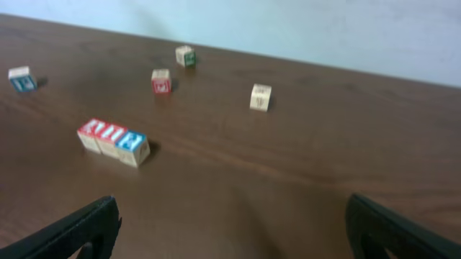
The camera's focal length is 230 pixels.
Query: What's the approach distance from the fingertips to the pale wooden cube at [160, 79], in centimeters?
Result: Approximately 34 cm.
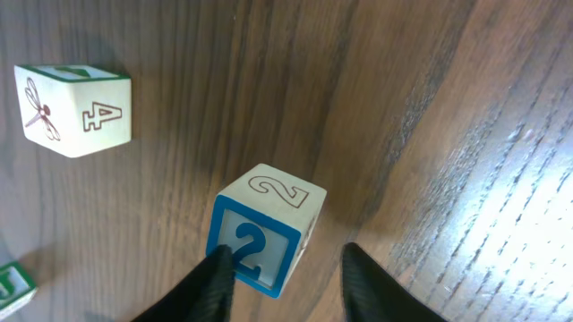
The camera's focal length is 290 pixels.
Query: What's the approach distance from the fingertips to the cube at [19, 287], in centimeters?
Result: Approximately 9 cm.
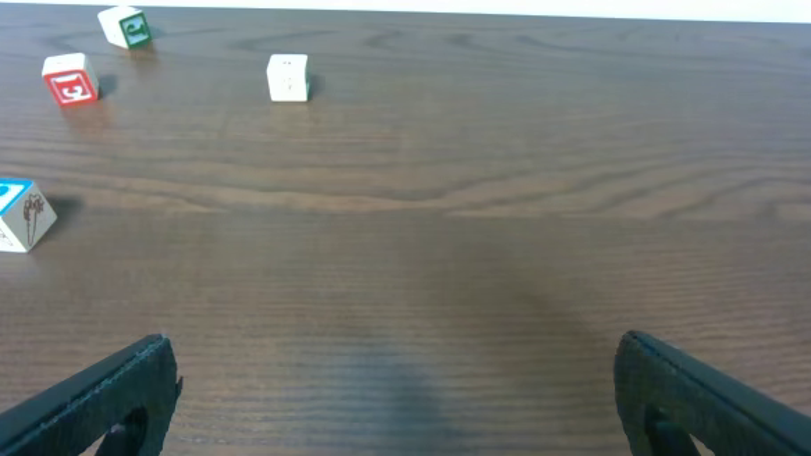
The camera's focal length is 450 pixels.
Query: What's the approach distance from the fingertips to the block at [4, 213], in centimeters?
Result: Approximately 15 cm.
